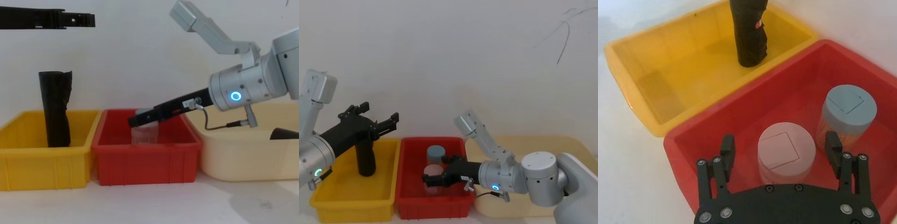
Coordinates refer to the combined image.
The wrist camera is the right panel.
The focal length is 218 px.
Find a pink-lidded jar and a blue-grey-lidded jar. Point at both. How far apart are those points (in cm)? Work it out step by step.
Pink-lidded jar: pixel (786, 149), depth ≈ 17.2 cm
Blue-grey-lidded jar: pixel (849, 107), depth ≈ 19.5 cm
Gap in the image plane ≈ 6.7 cm
Depth gap = 19.5 - 17.2 = 2.3 cm
Total distance = sqrt(gap in the image plane^2 + depth gap^2) = sqrt(6.7^2 + 2.3^2) = 7.1 cm
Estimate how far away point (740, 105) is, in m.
0.240
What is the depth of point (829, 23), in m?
0.287
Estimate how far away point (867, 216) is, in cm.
9.4
